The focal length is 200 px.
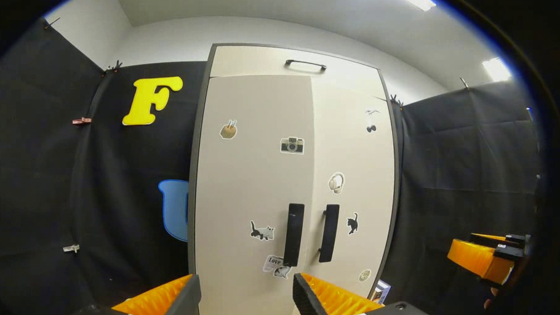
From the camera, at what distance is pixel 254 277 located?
377mm

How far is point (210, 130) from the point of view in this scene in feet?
1.407

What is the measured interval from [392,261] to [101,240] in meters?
1.609

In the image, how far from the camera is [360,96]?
505 mm

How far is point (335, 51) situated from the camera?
111.7 centimetres

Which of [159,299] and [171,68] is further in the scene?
[171,68]

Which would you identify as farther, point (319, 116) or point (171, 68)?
point (171, 68)

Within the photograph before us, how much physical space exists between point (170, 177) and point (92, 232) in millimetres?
536

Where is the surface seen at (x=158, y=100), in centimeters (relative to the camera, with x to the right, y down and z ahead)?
(-57.6, -34.5, 80.3)

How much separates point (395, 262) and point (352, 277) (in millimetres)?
791

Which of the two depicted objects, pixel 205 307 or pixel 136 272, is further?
pixel 136 272

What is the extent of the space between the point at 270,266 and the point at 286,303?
141mm

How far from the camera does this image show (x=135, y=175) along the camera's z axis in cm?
72.1

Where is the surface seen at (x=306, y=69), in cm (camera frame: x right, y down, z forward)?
(8.5, -28.5, 51.1)

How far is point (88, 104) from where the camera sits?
632mm

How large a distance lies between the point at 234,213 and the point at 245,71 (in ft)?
1.357

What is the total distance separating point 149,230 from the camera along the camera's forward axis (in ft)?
2.283

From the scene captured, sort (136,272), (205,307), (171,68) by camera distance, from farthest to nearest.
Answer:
(171,68)
(136,272)
(205,307)

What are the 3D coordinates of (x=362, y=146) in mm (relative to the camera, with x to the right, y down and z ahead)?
(209, -36, 467)

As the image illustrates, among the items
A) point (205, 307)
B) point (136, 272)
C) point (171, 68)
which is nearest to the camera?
point (205, 307)

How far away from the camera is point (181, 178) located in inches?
30.89

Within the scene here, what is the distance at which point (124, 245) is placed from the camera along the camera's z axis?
62.4 centimetres

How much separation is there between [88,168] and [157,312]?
100.6cm
